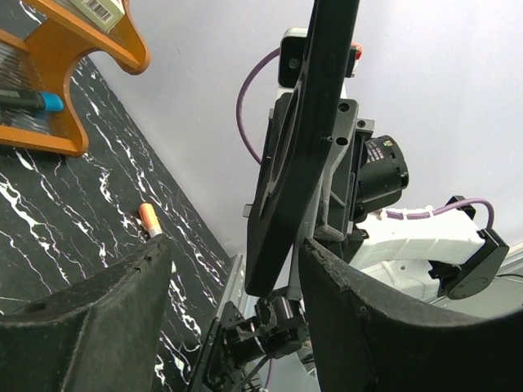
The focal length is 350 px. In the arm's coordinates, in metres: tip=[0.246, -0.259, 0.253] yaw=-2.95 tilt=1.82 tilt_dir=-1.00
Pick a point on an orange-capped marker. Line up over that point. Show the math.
Orange-capped marker: pixel (150, 222)
Where the gripper would land: (234, 241)
Error right in the image: about 0.073 m (measured in the arm's xy plane; from this camera angle, the point appears left of the landing spot)
Error up in the image: about 0.360 m
Image right, in the arm's axes = (cos(yaw), sin(yaw)) = (cos(-2.95), sin(-2.95)) = (-0.982, -0.190)
Image up, in the arm's axes = (-sin(yaw), cos(yaw)) = (0.190, -0.982)
Move = error right * image right + error up * image up = 0.073 * (-0.982, -0.190) + 0.360 * (0.190, -0.982) = (-0.003, -0.367) m
Goal = tip + move = (0.246, -0.259) + (-0.003, -0.367) = (0.243, -0.626) m
Length of the move = sqrt((-0.003)^2 + (-0.367)^2) = 0.367 m
Lined up already (within 0.02 m)? 0.367 >= 0.02, so no
